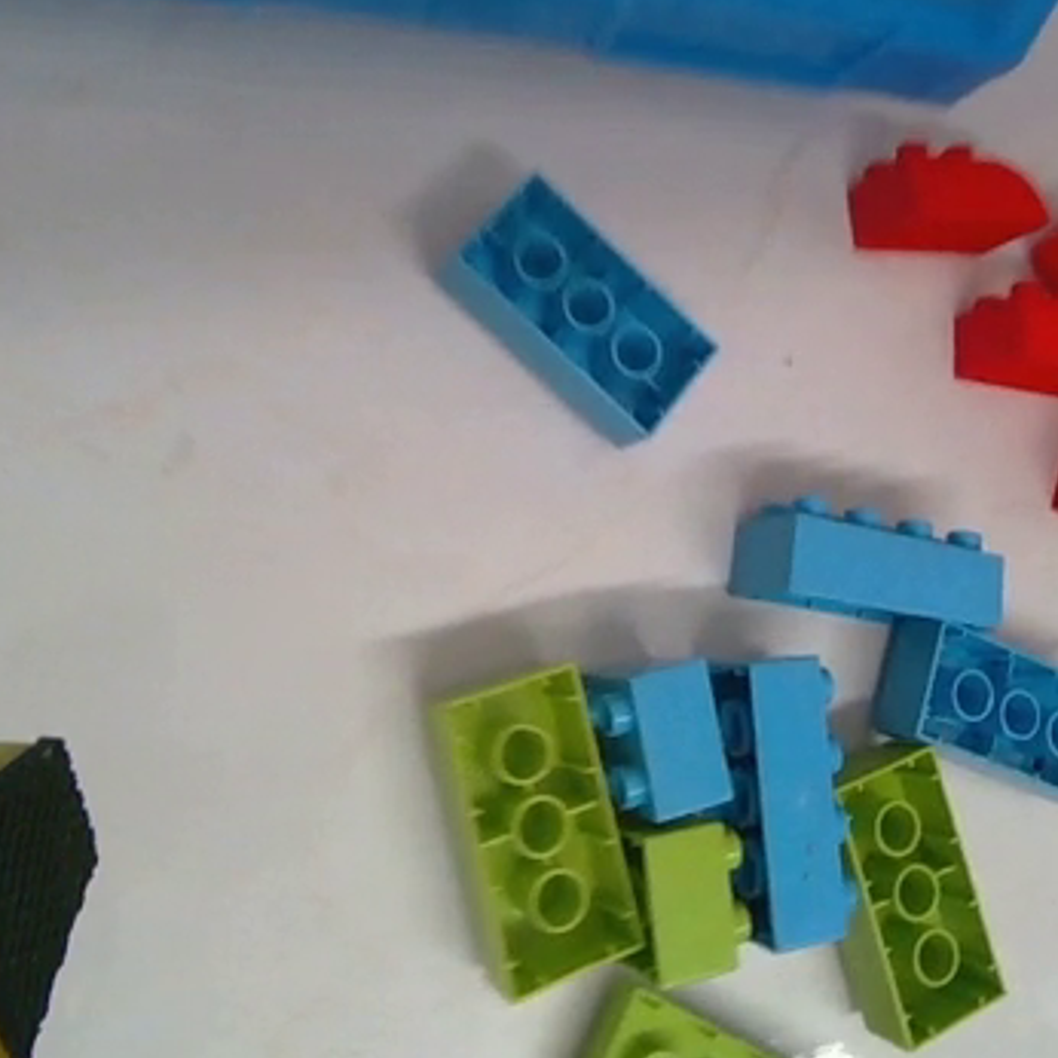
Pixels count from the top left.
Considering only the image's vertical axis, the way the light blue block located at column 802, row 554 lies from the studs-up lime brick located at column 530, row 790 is up.
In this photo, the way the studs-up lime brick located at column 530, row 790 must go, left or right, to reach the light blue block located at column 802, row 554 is right.
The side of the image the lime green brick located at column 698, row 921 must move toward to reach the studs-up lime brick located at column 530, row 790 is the left.
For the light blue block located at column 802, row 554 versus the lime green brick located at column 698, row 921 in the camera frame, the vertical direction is up.
